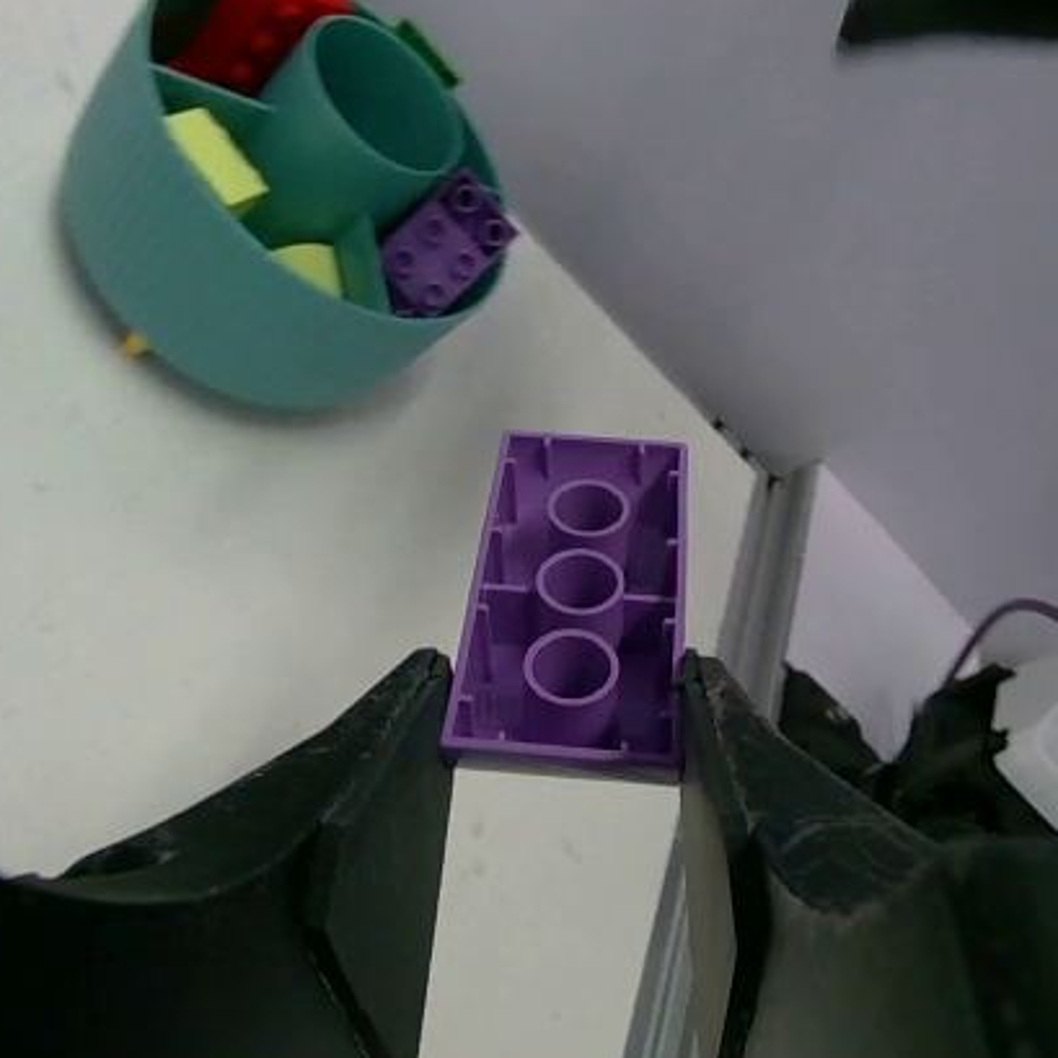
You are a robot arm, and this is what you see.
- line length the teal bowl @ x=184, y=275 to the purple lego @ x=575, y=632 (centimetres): 25.2
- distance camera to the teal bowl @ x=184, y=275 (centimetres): 33.2
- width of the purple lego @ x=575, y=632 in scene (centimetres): 3.2
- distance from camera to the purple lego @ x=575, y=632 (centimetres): 14.7
